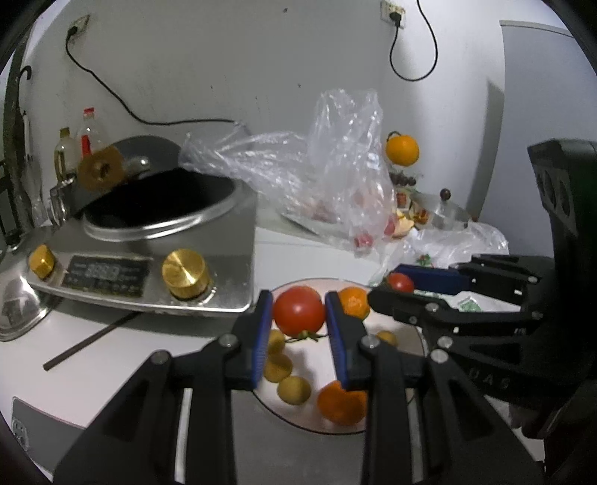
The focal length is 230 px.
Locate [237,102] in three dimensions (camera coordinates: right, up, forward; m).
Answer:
(-0.152, 0.351, 0.490)

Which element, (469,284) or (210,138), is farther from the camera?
(210,138)

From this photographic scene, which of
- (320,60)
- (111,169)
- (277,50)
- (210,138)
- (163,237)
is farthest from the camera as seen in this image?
(320,60)

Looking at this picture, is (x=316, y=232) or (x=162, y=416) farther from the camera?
(x=316, y=232)

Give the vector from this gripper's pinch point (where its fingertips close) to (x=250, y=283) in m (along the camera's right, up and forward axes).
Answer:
(-0.040, -0.002, 0.063)

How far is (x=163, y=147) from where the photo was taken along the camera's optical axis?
325 mm

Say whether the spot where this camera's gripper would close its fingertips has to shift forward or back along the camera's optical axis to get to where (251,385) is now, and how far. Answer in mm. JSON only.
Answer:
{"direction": "back", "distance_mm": 66}

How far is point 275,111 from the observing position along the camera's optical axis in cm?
52.5

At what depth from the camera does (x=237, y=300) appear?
0.593ft

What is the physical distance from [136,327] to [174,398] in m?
0.212

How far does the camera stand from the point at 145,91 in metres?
0.400

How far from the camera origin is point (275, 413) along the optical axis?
0.421 feet

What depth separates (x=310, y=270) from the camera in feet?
1.085

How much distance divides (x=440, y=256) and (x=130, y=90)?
0.792m

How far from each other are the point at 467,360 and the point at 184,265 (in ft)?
0.628

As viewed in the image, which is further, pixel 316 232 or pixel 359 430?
pixel 316 232

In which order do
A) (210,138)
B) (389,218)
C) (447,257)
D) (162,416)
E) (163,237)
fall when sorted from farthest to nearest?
(389,218) → (210,138) → (447,257) → (163,237) → (162,416)

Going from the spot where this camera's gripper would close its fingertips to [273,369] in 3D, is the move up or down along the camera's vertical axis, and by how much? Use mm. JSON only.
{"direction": "down", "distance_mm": 70}

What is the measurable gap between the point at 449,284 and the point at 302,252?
0.259 metres

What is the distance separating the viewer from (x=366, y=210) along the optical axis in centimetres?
36.4

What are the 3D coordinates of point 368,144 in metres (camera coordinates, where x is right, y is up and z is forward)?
(0.120, 0.164, 0.349)

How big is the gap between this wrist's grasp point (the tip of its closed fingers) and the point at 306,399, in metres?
0.093

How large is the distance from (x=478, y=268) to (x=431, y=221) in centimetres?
37.3

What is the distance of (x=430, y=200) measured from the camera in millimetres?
464

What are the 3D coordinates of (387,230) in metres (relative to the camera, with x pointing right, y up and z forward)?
(0.169, 0.019, 0.403)

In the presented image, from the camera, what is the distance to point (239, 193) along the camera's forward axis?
12.88 inches

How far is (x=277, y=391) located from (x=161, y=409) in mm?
138
